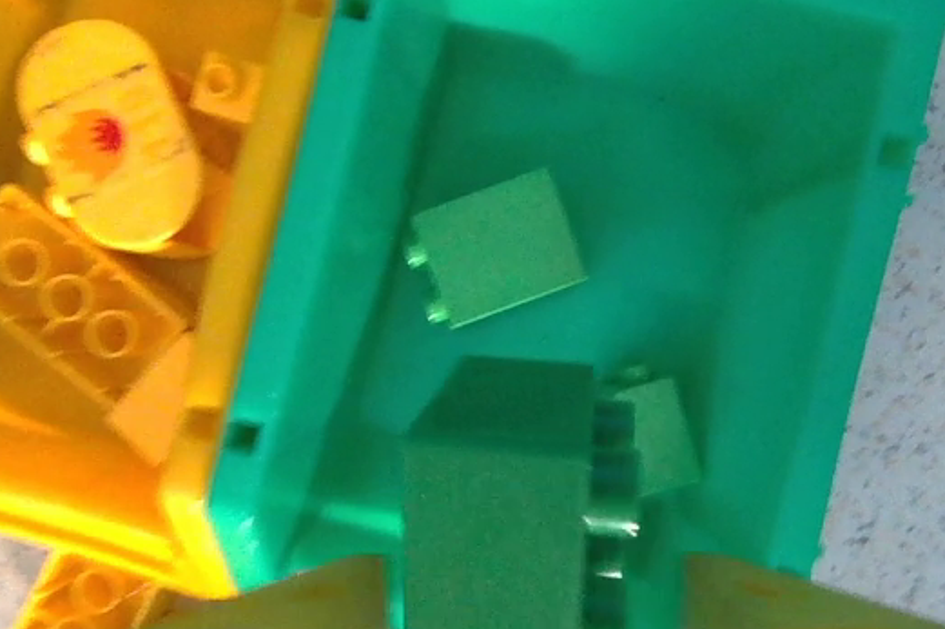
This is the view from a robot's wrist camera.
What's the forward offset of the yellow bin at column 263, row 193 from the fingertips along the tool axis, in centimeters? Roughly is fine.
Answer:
7 cm.
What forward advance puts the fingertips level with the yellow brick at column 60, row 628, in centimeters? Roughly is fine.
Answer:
7 cm.
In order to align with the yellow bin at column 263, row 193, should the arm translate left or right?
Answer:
Left.
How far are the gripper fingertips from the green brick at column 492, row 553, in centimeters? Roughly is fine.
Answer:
3 cm.
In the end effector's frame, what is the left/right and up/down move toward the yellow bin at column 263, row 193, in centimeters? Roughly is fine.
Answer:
5 cm to the left, 3 cm up.
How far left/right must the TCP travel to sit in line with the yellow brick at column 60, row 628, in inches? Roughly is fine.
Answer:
5 in to the left.
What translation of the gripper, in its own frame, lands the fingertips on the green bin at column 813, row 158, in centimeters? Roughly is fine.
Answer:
7 cm to the right, 3 cm up, 10 cm forward.
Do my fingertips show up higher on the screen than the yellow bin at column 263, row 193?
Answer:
No.
